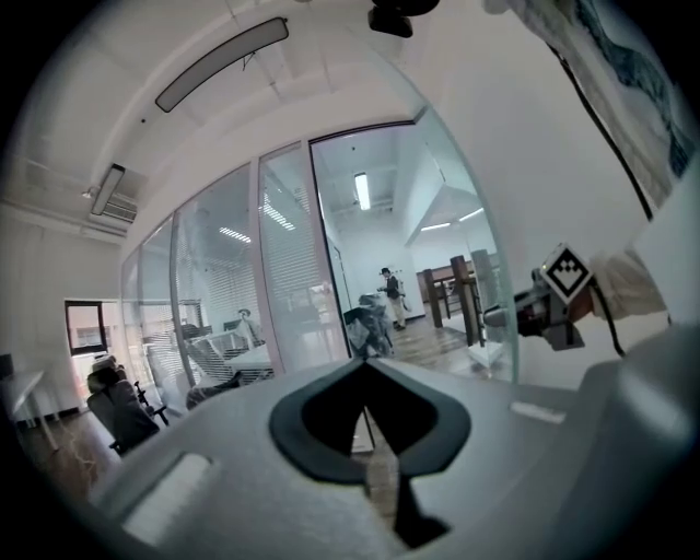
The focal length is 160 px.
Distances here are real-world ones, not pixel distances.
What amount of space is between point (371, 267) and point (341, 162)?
2.56 m

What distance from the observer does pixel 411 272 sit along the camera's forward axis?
4240mm

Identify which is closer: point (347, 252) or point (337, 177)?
point (337, 177)

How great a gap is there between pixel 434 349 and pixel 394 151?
3.29 meters

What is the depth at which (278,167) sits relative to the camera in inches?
38.61

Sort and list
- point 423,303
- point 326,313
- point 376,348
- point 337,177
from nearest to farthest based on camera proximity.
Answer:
1. point 326,313
2. point 376,348
3. point 337,177
4. point 423,303

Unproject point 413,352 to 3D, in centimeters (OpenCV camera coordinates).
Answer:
(85.3, 110.8, 220.5)

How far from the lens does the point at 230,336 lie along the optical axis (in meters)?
0.93

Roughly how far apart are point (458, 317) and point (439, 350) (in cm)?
126.5

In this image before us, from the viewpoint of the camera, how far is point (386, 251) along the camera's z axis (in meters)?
4.30

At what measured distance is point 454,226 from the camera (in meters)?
4.32

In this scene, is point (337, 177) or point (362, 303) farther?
point (337, 177)

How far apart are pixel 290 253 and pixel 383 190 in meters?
3.51

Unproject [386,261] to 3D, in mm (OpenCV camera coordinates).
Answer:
(822, -396, 4276)

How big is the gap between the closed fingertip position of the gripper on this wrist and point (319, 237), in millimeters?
868

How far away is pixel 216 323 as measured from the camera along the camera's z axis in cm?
94.5

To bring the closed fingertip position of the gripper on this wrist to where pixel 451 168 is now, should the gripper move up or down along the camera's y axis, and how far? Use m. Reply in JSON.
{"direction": "up", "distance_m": 0.644}

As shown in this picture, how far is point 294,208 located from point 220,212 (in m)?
0.66

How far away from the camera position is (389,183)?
3.39 meters

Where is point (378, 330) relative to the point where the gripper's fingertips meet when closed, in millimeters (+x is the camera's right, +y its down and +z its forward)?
(288, 625, 1889)

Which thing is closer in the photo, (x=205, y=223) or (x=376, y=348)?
(x=205, y=223)

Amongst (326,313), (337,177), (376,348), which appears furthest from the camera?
(337,177)

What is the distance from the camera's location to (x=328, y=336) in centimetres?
86.5

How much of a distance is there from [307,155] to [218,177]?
826 millimetres

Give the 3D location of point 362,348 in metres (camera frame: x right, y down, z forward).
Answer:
(0.084, 0.836, 1.833)

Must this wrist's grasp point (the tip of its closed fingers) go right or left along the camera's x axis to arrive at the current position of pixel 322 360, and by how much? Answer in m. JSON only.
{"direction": "left", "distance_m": 0.196}

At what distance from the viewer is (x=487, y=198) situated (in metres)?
0.55
